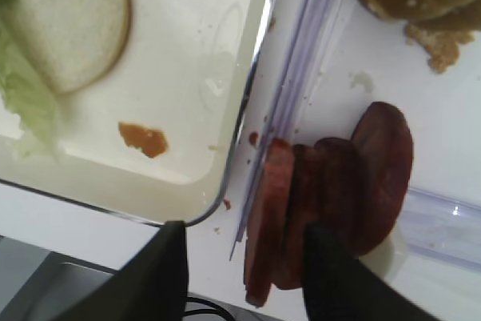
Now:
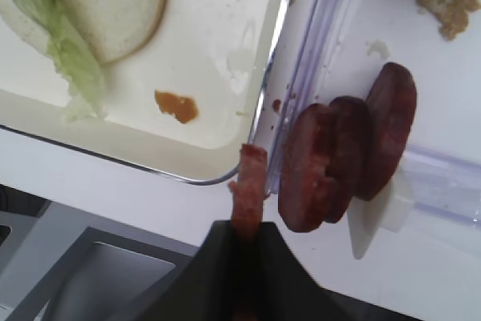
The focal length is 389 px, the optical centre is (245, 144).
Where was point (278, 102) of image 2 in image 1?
[255, 135]
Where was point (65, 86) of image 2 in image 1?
[17, 119]
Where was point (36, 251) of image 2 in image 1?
out of view
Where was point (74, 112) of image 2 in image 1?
[27, 147]
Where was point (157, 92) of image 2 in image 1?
[121, 124]
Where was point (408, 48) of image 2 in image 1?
[395, 81]
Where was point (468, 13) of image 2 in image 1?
[459, 45]
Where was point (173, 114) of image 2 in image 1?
[140, 148]
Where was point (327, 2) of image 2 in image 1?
[307, 31]
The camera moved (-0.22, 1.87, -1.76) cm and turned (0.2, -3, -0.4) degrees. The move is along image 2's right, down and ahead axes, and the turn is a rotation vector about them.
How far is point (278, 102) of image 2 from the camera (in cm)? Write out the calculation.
Match in image 1: (255, 135)
Lens distortion: small
With the camera's turn undone = (255, 135) rotated by (-0.2, 3, 0.4) degrees = (275, 136)
Parallax in y = 136 − 102 = 34 px
Pixels from centre = 136 − 144 = -8 px
Depth = (focal length × move down − pixels from centre × move ahead) / parallax = (389 × 1.87 − (-8) × (-1.76)) / 34 = (727.43 − 14.08) / 34 = 713.35 / 34 = 21.0 cm
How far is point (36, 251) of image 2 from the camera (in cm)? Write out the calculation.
Match in image 1: out of view, so can't triangulate
Depth by eye ≈ 46.5 cm
